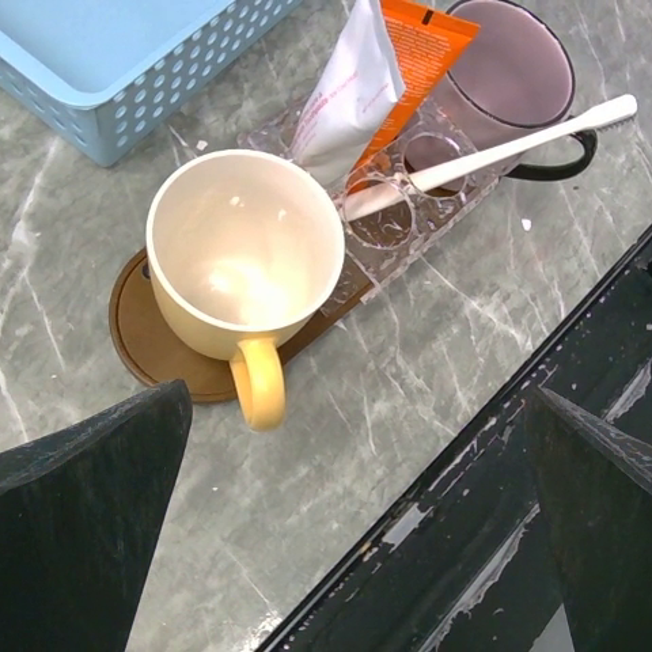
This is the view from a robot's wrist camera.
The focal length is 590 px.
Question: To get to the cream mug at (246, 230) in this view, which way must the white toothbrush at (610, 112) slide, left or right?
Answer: left

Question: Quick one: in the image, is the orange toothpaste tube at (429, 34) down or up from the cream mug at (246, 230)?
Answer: up

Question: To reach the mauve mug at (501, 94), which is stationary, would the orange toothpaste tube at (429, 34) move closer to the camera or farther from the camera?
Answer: farther

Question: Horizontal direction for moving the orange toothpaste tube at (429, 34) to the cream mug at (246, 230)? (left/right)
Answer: left

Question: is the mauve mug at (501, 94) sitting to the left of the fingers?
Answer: nope

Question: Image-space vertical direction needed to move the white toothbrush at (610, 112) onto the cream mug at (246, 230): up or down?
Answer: down

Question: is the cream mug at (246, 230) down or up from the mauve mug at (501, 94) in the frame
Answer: down

